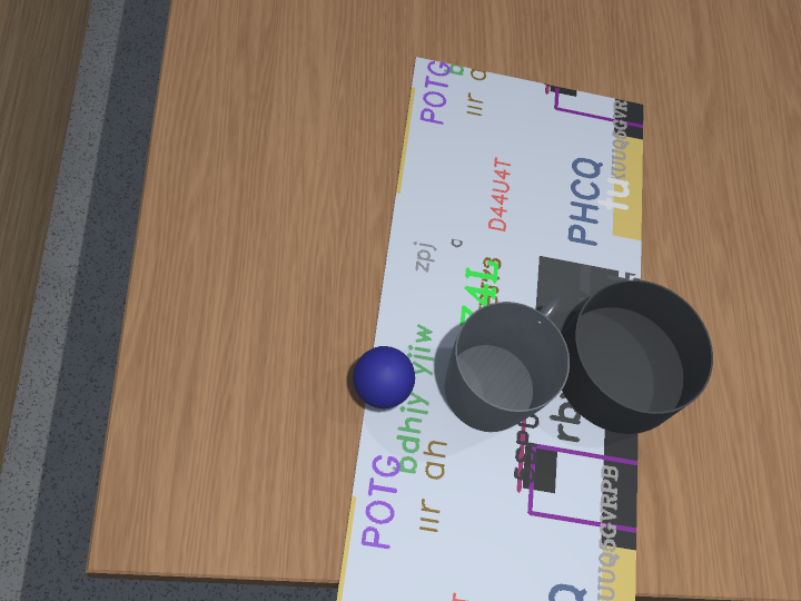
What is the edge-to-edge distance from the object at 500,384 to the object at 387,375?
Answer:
Around 2.5 cm.
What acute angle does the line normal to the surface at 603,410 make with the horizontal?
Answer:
Around 1°.
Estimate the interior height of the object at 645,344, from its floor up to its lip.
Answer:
Around 5.0 cm.
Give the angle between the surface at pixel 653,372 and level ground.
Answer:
Around 0°.
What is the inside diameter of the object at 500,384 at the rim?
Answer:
Around 8.3 cm.
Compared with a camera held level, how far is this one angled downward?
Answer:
Around 64°.
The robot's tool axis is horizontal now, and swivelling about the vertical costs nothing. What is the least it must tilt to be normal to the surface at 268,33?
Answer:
Around 90°.
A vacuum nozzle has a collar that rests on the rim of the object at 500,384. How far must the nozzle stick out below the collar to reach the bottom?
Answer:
Around 6.7 cm.
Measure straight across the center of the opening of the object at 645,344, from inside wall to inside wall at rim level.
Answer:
Around 10.8 cm.
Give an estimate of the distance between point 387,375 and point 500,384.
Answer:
Around 10.4 cm.
